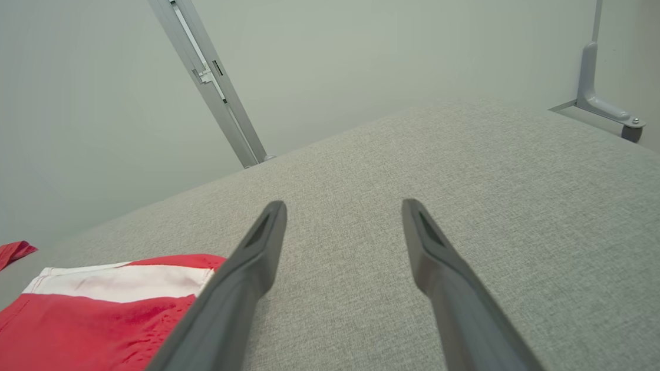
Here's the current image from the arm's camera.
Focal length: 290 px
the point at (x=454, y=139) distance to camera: 336 mm
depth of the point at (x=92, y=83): 633 mm
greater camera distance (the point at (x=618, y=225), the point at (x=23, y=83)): the point at (x=23, y=83)
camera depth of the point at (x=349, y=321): 193 mm
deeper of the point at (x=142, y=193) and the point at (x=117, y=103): the point at (x=142, y=193)
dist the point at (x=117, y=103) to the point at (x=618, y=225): 865 mm
